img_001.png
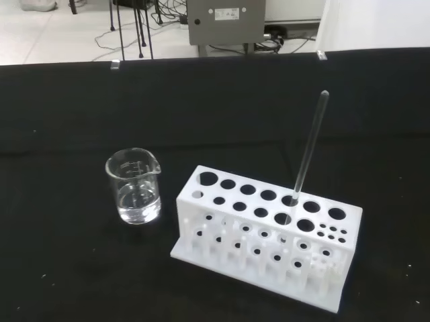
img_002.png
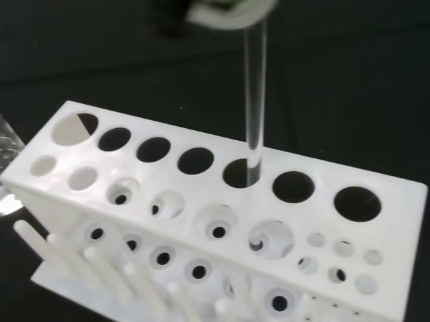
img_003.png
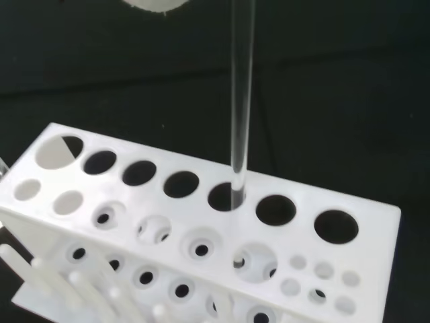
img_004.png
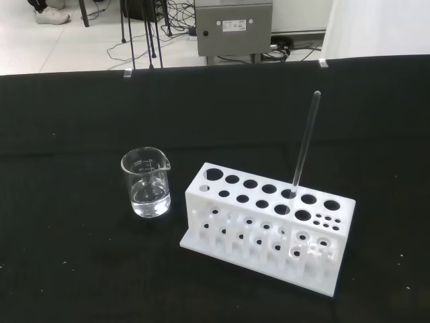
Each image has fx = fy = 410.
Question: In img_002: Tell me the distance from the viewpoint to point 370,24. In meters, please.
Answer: 0.430

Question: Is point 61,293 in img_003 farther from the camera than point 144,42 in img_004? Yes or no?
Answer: no

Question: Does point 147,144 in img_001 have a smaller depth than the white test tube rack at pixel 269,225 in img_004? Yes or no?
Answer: no

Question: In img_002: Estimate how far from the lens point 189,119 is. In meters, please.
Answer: 0.382

